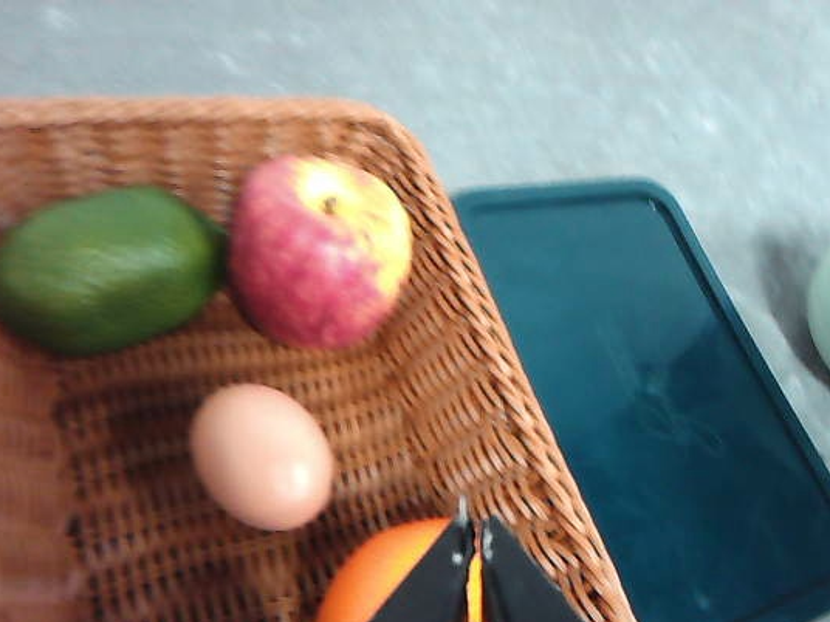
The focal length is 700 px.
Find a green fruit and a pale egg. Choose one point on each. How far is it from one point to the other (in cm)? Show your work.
Green fruit: pixel (101, 271), depth ≈ 24.3 cm
Pale egg: pixel (264, 460), depth ≈ 24.4 cm
Difference across the image ≈ 8.5 cm
Depth difference = 24.4 - 24.3 = 0.1 cm
Distance = sqrt(difference across the image^2 + depth difference^2) = sqrt(8.5^2 + 0.1^2) = 8.5 cm
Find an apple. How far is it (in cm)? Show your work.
Location: (322, 243)
Edges: (310, 345), (330, 162)
Size in the image = sqrt((330 - 310)^2 + (345 - 162)^2) = 184 px
True size ≈ 7.4 cm
Distance from the camera = focal length * true size / size in the image = 700 * 7.4 / 184 = 28.2 cm
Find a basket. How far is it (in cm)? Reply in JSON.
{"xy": [106, 560], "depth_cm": 24.7}
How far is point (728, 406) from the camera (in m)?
0.394
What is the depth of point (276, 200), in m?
0.261
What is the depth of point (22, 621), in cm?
20.6
